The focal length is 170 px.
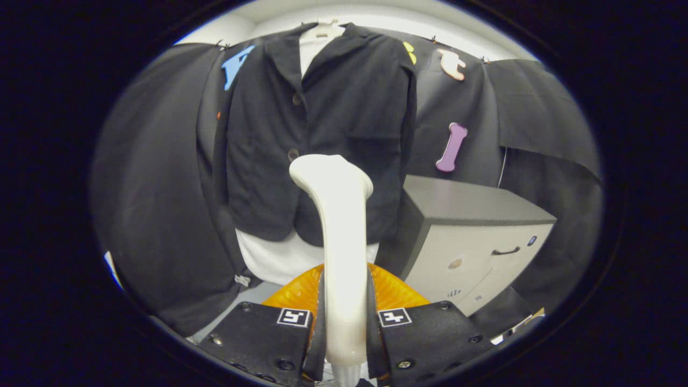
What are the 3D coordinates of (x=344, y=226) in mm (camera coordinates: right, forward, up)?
(-4, 129, -26)

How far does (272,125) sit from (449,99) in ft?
2.917

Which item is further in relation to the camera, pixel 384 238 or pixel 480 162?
pixel 480 162

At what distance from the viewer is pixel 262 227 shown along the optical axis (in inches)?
13.26

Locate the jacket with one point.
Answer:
(333, 113)

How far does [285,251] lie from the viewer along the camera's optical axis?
360 mm

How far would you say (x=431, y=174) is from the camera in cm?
85.7

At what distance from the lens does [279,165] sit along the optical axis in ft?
1.013

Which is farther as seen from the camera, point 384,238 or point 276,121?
point 384,238

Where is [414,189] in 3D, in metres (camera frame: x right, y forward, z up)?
(0.157, 0.397, 0.019)

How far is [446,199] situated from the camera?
13.44 inches

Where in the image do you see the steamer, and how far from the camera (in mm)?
(339, 226), 129 mm

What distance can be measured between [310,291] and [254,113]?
36.8 centimetres

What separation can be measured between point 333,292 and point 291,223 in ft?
0.852

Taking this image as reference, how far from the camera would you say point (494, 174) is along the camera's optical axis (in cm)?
74.1

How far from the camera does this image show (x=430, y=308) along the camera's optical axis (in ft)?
0.198

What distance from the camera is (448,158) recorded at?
0.819 meters

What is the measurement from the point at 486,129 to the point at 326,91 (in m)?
0.946
